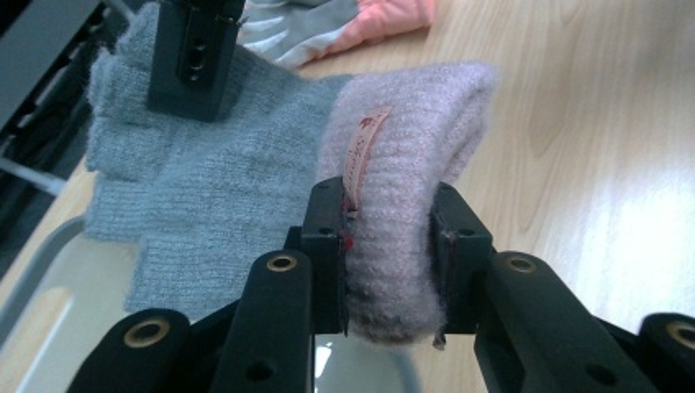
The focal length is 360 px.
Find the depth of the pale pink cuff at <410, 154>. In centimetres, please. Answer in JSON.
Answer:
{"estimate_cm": 9.3}
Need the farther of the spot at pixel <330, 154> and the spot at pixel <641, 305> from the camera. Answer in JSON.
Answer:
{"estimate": "spot at pixel <641, 305>"}
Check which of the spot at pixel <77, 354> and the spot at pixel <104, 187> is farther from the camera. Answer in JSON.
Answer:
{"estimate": "spot at pixel <77, 354>"}
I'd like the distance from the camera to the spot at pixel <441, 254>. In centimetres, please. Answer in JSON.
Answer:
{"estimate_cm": 8.1}
